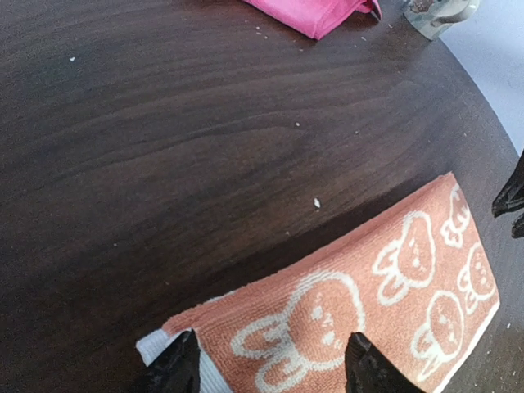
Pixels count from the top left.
which direction does the pink towel located at (312, 16) need to go to line up with the gripper, right or left as seen in the picture?
(A) right
(B) left
Answer:
(B) left
Please indicate whether the cloth located at (406, 280) is to the right or left of the gripper jaws in the image.
(A) left
(B) right
Answer:
(B) right
Judging by the image, which way, down or up, should the cloth located at (406, 280) go to reach the pink towel located at (312, 16)?
(A) up
(B) down
Answer:
(A) up
